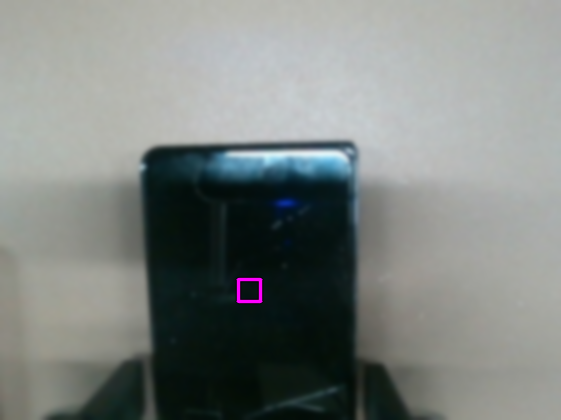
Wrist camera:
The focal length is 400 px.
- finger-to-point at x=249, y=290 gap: 4.9 cm
